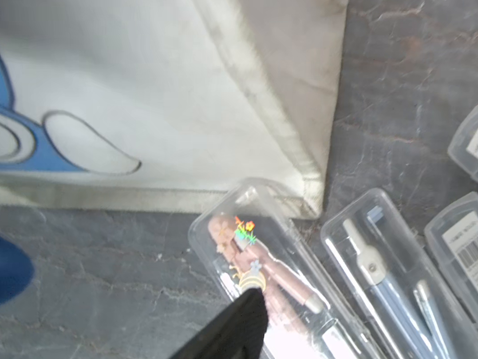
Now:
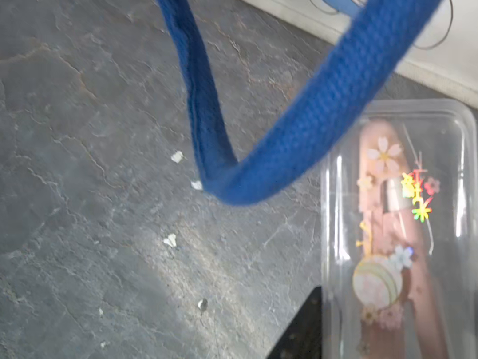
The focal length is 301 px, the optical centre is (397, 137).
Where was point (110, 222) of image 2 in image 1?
out of view
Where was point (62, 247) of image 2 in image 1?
out of view
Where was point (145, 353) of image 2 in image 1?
out of view
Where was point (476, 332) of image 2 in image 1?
moved
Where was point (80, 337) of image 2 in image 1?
out of view
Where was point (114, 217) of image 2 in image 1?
out of view
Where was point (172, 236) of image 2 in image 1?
out of view
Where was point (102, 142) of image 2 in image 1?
out of view
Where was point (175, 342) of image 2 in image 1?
out of view
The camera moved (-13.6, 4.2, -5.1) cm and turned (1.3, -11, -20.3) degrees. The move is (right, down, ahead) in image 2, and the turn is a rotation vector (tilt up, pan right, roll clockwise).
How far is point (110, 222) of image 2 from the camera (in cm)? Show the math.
In image 1: out of view, so can't triangulate
Depth ≈ 23.2 cm
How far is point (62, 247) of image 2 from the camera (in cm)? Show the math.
In image 1: out of view, so can't triangulate
Depth ≈ 22.7 cm
